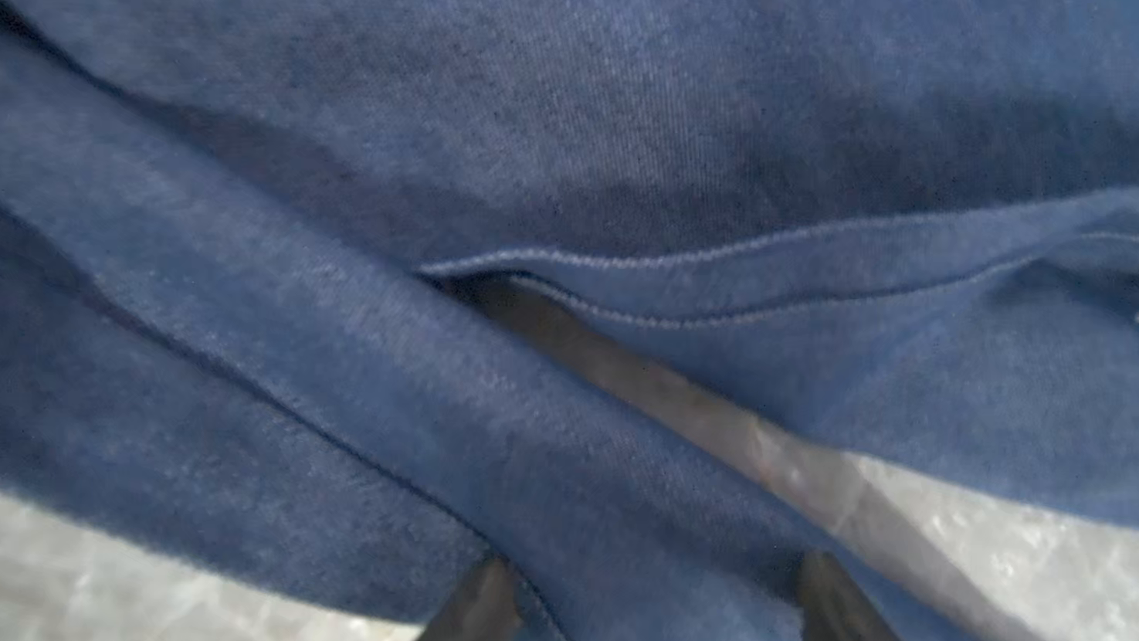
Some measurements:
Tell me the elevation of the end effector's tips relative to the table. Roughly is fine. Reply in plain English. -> To bring its tips level with the table, the hand must descend 2 cm.
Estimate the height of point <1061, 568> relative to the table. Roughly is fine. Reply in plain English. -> Measured up from the table, point <1061, 568> is at 0 cm.
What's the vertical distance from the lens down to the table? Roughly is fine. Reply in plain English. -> The camera is 11 cm above the table.
